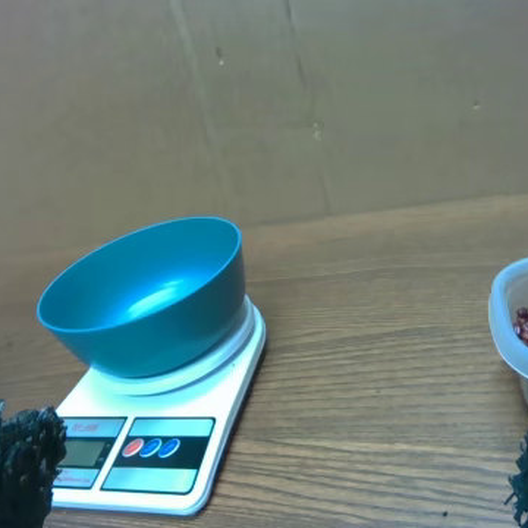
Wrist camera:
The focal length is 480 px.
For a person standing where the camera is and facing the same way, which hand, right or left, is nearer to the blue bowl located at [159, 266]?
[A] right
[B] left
[B] left
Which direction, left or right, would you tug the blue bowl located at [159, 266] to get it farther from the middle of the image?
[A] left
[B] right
[A] left
